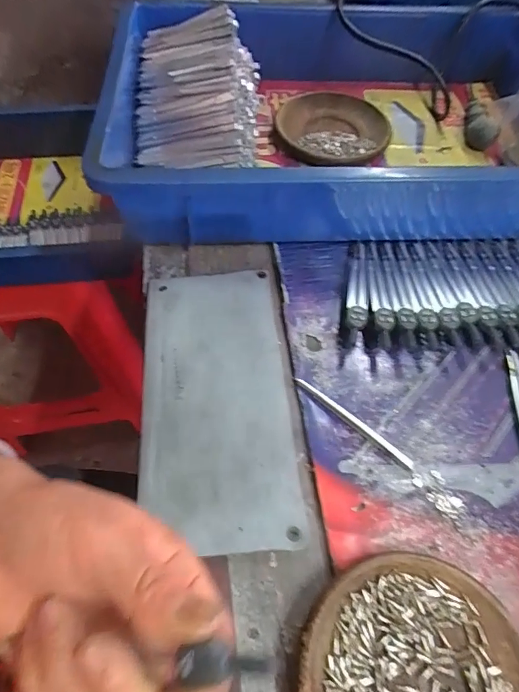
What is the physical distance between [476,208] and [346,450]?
22.2 centimetres

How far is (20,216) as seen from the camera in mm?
585

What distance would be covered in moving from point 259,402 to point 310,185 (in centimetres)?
15.5

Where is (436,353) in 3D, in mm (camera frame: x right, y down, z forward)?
(130, 5, 316)

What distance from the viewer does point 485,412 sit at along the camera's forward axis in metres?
0.29

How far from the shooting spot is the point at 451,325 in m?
0.31

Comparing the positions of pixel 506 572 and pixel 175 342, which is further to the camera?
pixel 175 342

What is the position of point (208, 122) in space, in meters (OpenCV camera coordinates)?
(-0.043, -0.189, 0.365)

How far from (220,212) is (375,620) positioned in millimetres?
277

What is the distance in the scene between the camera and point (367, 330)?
12.17 inches

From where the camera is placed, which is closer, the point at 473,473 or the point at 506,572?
the point at 506,572

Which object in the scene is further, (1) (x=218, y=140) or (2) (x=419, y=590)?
(1) (x=218, y=140)

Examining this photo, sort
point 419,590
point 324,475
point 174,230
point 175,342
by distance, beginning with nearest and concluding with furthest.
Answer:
point 419,590 → point 324,475 → point 175,342 → point 174,230

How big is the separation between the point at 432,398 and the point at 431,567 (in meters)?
0.11

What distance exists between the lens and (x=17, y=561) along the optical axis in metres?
0.17

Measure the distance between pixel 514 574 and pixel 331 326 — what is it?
18.8 centimetres

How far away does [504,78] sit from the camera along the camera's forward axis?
1.634 ft

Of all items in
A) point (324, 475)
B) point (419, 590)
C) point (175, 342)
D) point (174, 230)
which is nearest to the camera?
point (419, 590)

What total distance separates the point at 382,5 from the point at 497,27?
5.13 inches

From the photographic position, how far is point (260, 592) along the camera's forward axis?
0.767 feet

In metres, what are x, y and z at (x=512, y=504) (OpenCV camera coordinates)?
(0.154, 0.097, 0.263)

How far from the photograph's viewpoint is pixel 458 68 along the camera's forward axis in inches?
19.87

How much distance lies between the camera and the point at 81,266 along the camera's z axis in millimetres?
506
